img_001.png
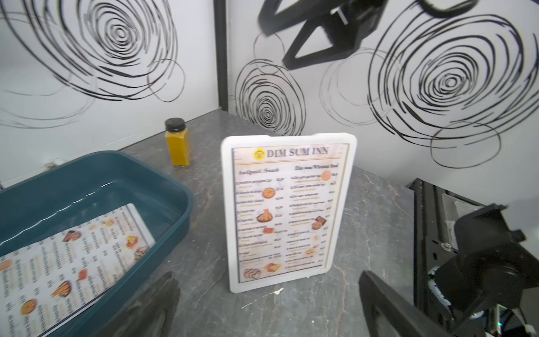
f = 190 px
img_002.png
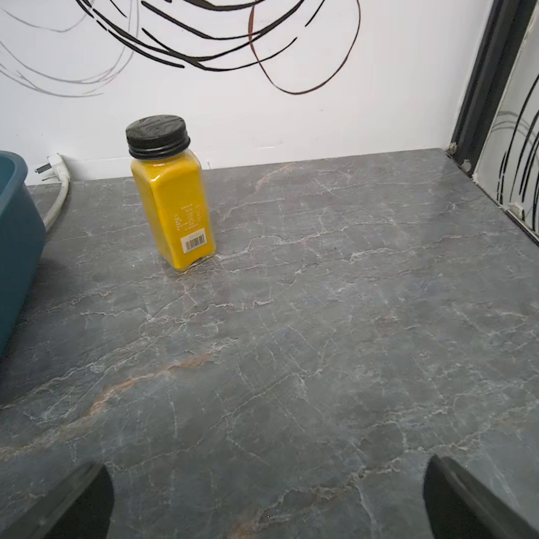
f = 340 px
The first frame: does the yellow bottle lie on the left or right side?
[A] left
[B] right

[A] left

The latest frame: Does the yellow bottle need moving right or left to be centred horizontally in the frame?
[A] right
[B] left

[A] right

